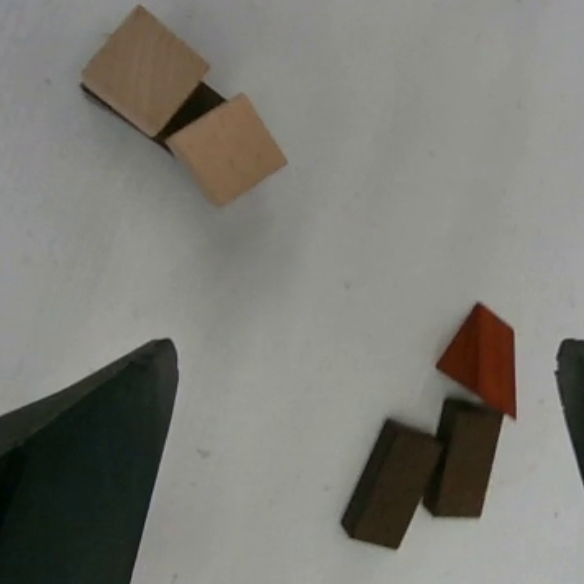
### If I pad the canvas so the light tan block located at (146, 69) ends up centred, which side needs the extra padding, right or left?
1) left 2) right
1)

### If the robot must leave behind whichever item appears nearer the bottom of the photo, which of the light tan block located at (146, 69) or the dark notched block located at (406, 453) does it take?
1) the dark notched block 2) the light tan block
2)

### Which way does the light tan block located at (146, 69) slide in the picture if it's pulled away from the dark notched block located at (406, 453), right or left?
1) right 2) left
2)

